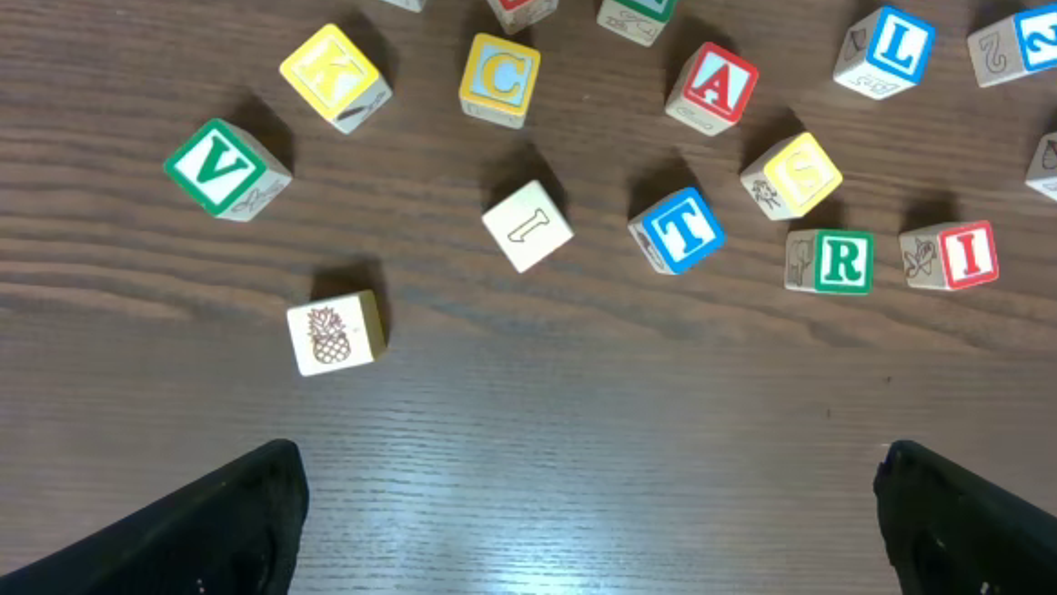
Horizontally in the image, is the pineapple block located at (337, 332) on the left or the right of the red-lettered cube located at (714, 88)?
Left.

Is the pineapple block located at (337, 332) over 6 cm across?
No.

Is the red-lettered cube located at (714, 88) small enough across to fit between gripper fingers set to 5 cm?
Yes.

Answer down or up: on screen, which way is the red-lettered cube located at (714, 88) from the pineapple block located at (337, 332)?
Up.

